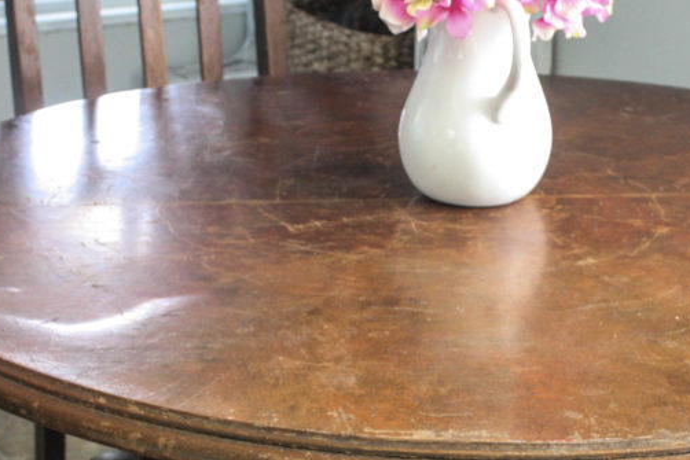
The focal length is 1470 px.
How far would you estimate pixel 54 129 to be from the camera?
6.34 feet

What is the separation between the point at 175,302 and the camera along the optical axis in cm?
138

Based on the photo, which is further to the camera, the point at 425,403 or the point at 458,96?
the point at 458,96

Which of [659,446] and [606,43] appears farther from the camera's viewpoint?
[606,43]

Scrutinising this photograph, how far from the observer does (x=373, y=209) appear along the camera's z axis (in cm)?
164

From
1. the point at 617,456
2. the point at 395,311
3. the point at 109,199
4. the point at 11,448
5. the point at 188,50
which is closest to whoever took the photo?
the point at 617,456

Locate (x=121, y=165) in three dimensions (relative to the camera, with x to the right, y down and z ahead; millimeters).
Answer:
(-267, -77, 1784)

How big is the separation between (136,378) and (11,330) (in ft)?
0.51

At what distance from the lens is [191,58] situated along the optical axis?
351cm

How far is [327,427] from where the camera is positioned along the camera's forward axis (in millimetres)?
1141

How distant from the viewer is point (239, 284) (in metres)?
1.42

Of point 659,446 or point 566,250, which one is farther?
point 566,250

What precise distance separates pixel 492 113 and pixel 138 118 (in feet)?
1.96

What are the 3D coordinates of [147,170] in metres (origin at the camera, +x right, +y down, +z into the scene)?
(-0.23, -0.07, 1.77)

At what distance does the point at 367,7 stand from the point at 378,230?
1828 mm

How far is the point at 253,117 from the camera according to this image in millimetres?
2015

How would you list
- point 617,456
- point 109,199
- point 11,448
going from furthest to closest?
point 11,448 → point 109,199 → point 617,456

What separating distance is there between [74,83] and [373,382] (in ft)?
7.11

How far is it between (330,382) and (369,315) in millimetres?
144

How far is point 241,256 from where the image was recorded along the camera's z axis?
4.91 feet

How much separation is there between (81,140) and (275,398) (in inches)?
31.2

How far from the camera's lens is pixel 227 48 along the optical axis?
3604 mm

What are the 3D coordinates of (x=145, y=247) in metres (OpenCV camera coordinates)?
(-0.20, 0.02, 1.52)
